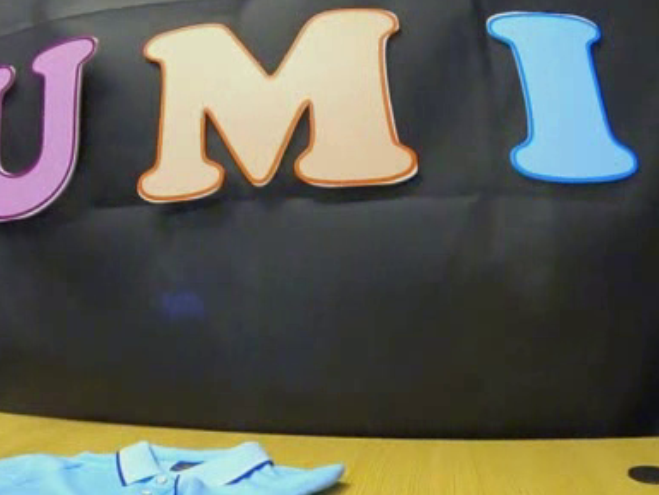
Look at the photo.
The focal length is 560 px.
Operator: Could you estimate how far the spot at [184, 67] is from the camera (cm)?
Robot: 73.1 cm
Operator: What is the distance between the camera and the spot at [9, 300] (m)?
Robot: 0.742 m
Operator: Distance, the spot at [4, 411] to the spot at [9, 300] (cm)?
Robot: 21.9 cm
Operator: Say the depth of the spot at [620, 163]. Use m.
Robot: 0.639 m
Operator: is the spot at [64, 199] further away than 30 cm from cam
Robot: yes
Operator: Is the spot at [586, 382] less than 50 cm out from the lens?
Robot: no
